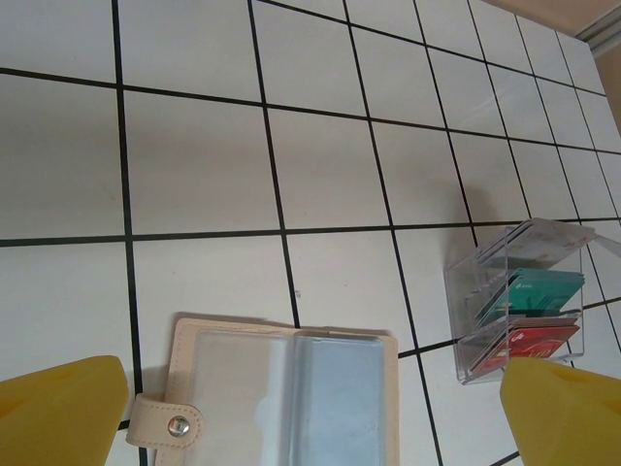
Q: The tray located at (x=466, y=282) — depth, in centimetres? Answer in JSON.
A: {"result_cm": 32.3}
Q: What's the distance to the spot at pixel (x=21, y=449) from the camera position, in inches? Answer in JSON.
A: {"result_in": 2.5}
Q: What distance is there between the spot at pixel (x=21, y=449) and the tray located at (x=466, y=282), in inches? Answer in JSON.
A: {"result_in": 12.5}
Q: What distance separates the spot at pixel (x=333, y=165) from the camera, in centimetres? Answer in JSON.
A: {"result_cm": 30.6}
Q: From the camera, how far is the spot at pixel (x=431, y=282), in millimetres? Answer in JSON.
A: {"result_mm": 323}
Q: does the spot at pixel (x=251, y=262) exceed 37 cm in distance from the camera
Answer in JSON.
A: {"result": false}
